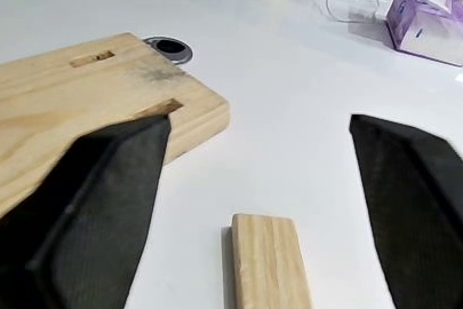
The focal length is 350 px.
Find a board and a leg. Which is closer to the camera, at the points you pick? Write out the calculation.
Board: pixel (15, 118), depth ≈ 21.9 cm
Leg: pixel (273, 291), depth ≈ 17.0 cm
Compare the depths: 17.0 < 21.9
Closer to the camera: leg
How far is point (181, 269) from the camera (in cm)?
18.9
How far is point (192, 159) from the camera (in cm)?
25.3
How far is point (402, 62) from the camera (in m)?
0.459
